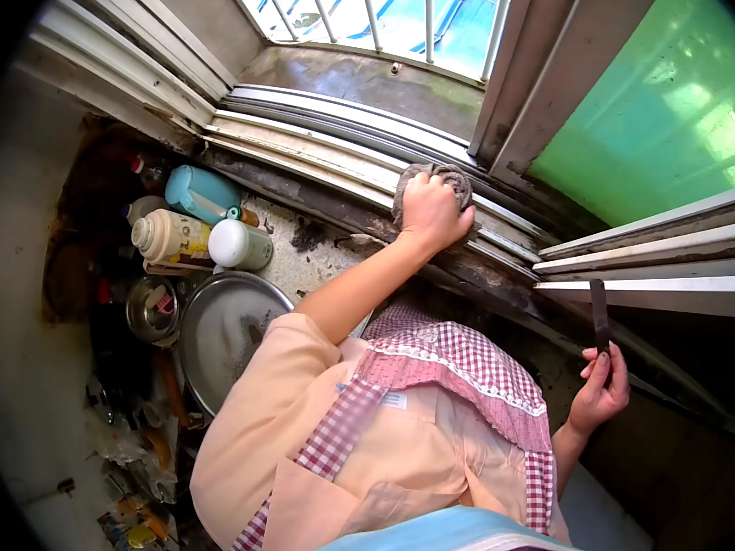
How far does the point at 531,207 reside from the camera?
0.401 metres

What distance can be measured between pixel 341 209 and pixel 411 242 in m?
0.196

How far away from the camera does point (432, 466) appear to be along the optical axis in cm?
16.5

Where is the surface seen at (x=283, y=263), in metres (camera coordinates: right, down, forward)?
(-0.214, -0.030, 0.697)

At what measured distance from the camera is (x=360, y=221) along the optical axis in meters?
0.488

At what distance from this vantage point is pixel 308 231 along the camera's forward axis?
68.1 cm

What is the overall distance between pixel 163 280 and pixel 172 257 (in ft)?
0.646

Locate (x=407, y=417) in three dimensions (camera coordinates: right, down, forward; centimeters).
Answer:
(3.1, 11.5, 20.6)

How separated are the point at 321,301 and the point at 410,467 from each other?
0.217 metres

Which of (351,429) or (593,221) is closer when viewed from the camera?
(351,429)

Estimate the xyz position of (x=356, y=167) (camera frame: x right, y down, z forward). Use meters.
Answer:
(-0.019, -0.182, 0.450)

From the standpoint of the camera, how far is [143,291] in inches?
23.70

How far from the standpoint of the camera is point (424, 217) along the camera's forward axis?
13.71 inches

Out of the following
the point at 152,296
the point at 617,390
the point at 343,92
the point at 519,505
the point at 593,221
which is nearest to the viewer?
the point at 519,505

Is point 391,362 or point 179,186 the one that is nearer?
point 391,362

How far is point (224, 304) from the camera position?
644 mm

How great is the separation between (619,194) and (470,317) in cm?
108.5

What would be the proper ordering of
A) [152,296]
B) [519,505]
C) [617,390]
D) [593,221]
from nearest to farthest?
[519,505] < [617,390] < [593,221] < [152,296]

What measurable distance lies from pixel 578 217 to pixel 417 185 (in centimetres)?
27.9

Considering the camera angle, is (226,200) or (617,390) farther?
(226,200)

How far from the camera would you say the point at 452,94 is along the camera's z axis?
0.454 m

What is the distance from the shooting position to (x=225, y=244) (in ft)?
1.819

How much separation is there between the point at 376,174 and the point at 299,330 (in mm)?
279
